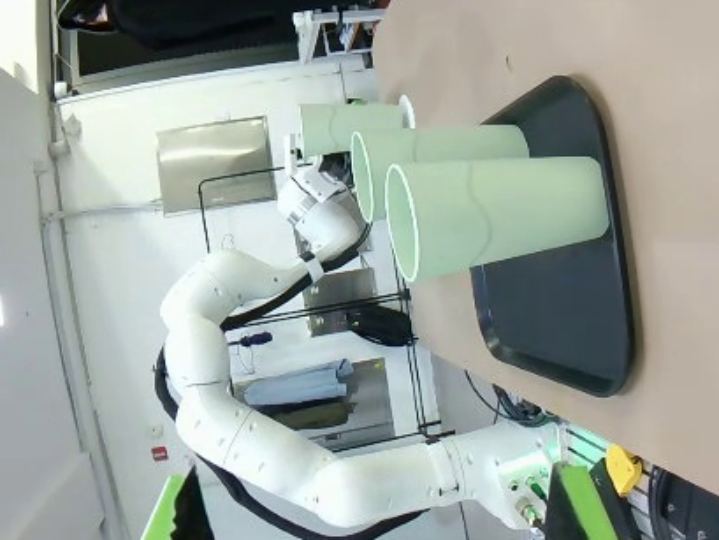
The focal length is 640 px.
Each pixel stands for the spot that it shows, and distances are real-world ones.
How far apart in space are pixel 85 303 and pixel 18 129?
51.17 inches

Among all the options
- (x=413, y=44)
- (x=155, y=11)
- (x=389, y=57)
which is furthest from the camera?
(x=155, y=11)

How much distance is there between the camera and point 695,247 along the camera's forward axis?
366mm

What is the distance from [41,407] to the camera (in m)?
3.401

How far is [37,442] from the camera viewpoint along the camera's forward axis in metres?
3.255

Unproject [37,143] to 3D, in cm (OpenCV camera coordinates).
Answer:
(-221.6, -90.0, 398.1)

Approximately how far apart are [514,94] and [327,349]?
3.804 metres

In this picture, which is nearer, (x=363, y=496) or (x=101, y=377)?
(x=363, y=496)

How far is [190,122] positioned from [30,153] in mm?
1138

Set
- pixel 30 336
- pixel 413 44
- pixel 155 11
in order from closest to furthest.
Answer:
pixel 413 44
pixel 155 11
pixel 30 336

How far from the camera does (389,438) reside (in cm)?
439.4

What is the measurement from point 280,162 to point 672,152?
410.2cm

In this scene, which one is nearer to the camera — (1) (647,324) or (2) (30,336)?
(1) (647,324)

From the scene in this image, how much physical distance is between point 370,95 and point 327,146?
3.622 metres

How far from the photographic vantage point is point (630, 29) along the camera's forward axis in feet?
1.283

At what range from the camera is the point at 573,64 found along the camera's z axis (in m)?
0.475

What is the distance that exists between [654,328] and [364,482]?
0.600 metres

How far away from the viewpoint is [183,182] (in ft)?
14.016

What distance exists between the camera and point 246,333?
423.0 centimetres

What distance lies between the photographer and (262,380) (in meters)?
4.110

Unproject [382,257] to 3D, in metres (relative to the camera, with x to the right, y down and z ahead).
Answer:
(0.155, -0.084, 4.328)

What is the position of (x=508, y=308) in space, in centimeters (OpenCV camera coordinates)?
(16.6, 4.2, 69.6)

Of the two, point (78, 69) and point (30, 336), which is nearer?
point (30, 336)
